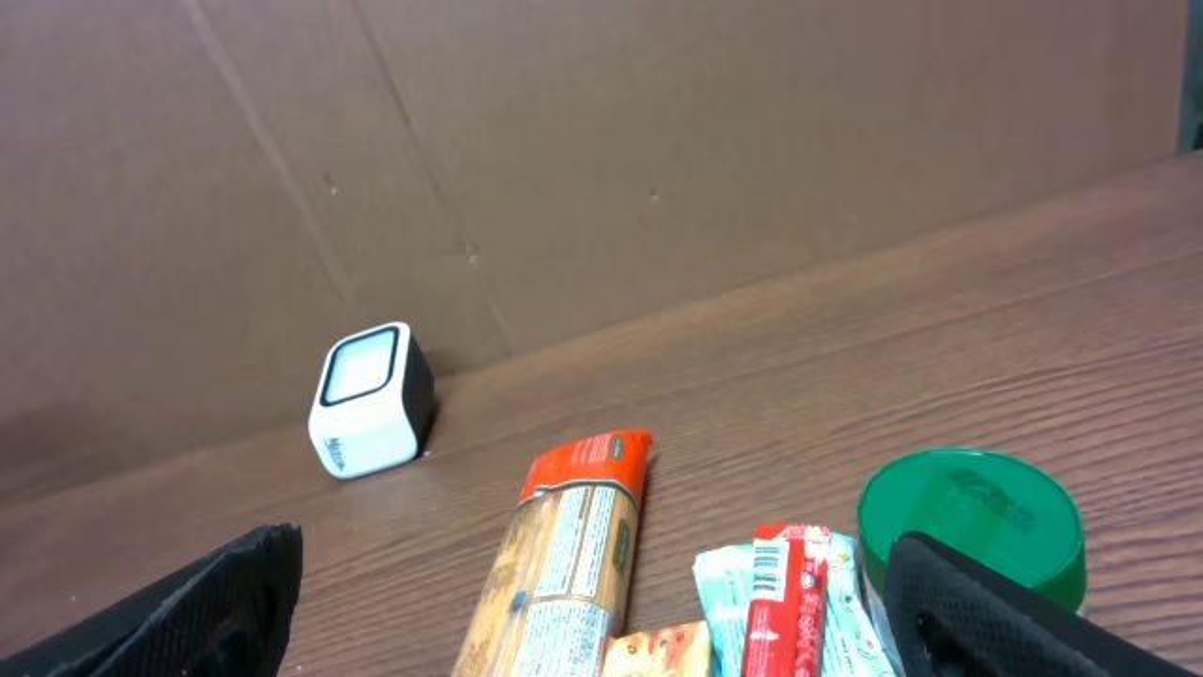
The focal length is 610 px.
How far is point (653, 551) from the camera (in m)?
0.34
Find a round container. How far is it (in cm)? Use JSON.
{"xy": [970, 497], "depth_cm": 20.3}
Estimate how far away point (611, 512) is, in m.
0.34
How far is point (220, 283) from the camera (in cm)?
64.1
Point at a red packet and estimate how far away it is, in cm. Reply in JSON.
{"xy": [792, 546], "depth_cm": 26.9}
